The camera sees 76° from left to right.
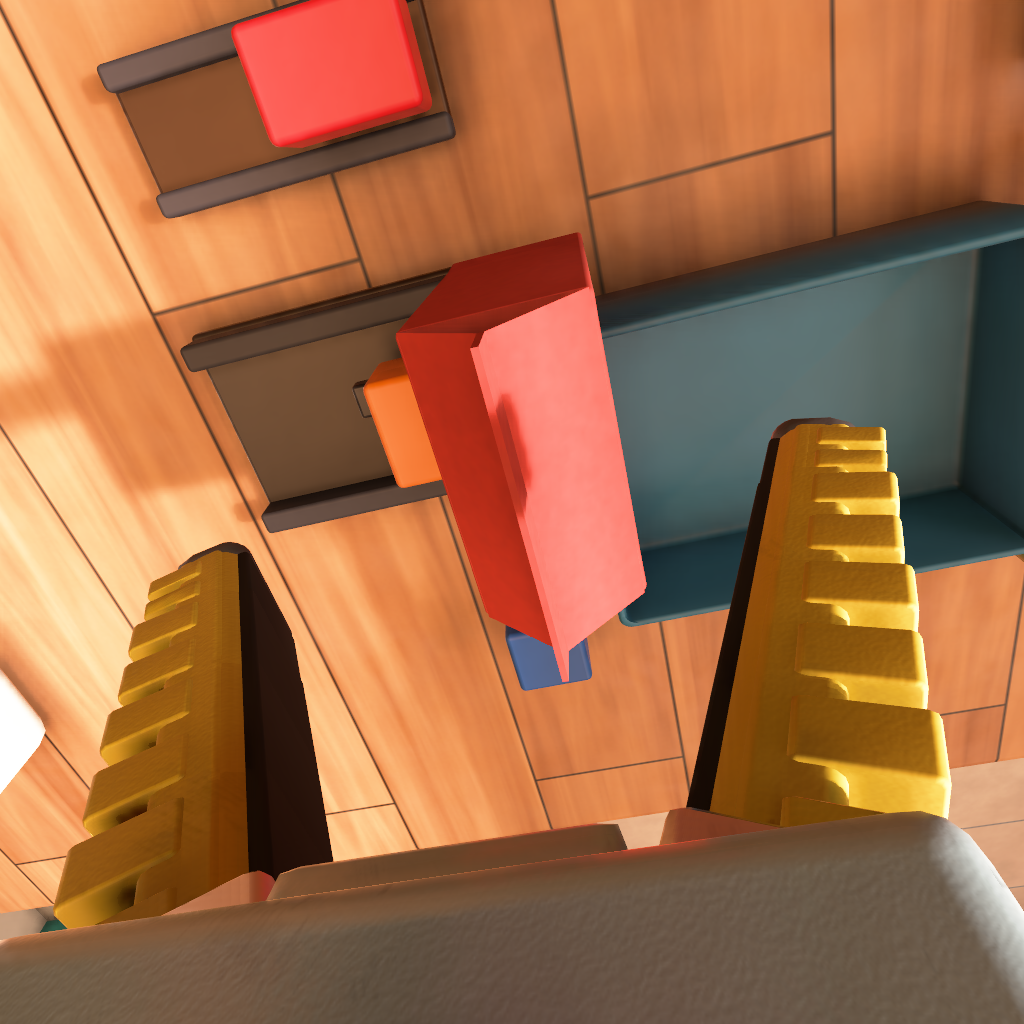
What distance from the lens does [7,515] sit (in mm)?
453

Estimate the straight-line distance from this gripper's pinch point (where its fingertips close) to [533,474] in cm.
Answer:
5.2

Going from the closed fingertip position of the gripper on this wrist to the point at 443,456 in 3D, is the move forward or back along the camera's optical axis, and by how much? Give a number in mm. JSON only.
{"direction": "forward", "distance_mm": 70}

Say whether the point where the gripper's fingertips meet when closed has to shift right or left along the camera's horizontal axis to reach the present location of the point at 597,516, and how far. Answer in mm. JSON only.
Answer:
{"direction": "right", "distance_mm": 28}

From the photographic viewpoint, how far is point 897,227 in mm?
343

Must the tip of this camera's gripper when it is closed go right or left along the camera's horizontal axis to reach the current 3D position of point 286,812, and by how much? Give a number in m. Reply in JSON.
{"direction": "left", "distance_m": 0.028}

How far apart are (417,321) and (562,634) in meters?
0.108

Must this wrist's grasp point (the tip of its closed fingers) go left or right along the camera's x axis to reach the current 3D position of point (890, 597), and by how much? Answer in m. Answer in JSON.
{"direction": "right", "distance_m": 0.045}

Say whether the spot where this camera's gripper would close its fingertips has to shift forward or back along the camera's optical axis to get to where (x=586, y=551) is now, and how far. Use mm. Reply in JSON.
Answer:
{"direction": "forward", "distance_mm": 70}

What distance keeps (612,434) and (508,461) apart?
4.9 cm

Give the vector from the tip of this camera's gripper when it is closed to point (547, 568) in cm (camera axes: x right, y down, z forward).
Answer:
(1.1, 1.1, 6.2)

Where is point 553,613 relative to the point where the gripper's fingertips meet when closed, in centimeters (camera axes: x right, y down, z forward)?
(1.3, 2.4, 5.8)

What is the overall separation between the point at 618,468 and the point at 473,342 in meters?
0.072

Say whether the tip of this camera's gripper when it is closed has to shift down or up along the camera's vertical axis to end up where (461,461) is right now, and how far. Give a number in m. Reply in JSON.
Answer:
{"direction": "up", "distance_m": 0.022}

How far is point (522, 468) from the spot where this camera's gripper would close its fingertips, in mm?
50

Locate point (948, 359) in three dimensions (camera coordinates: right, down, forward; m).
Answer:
(0.260, -0.091, 0.392)

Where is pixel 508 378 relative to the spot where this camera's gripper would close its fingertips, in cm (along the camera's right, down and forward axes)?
(-0.1, -4.2, 3.5)

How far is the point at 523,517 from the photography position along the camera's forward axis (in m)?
0.177

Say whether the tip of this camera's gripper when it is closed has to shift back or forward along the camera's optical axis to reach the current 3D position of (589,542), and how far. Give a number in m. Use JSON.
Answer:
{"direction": "forward", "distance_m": 0.070}

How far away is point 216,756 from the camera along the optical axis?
0.083m
